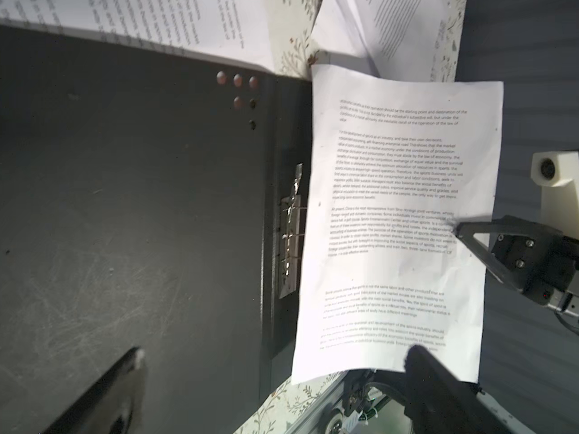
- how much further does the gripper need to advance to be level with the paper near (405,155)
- 23.2 centimetres
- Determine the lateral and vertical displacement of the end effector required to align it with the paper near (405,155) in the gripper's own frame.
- 13.7 centimetres to the right, 2.2 centimetres down
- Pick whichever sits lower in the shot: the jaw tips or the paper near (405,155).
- the jaw tips
